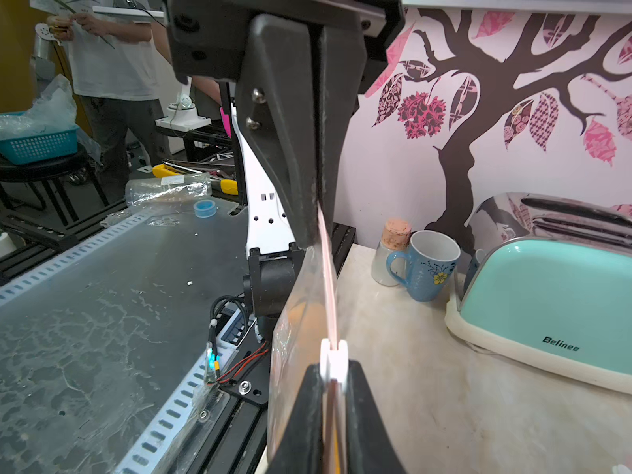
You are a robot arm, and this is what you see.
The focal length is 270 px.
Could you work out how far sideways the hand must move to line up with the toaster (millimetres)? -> 298 right
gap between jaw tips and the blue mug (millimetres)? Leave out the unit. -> 407
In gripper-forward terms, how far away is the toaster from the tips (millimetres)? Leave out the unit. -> 202
